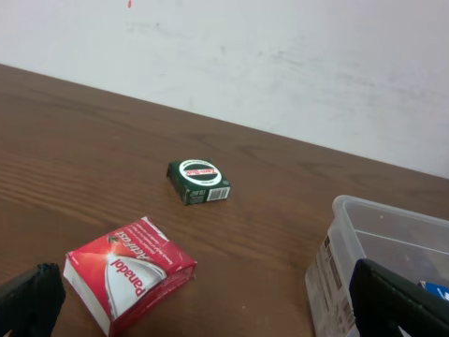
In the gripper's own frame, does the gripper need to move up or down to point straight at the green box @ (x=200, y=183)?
down
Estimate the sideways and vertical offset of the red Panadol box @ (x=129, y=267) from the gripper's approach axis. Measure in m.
left: 0.05 metres; down: 0.10 metres
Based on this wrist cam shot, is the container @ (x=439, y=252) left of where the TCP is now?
no
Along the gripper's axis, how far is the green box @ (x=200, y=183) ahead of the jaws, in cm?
~26 centimetres
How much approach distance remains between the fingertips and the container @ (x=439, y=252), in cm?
~16 centimetres
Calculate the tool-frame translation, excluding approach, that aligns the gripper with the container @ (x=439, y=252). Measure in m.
right: 0.24 metres; down: 0.13 metres
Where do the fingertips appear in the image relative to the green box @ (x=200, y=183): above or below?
below
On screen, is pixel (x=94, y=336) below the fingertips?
yes
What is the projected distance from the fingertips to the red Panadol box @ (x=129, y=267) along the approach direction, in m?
~0.11 metres
